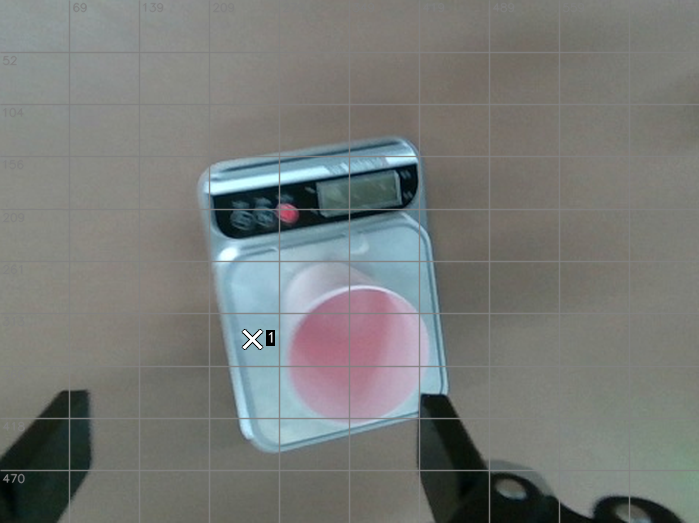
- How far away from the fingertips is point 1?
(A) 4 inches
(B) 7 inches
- (B)
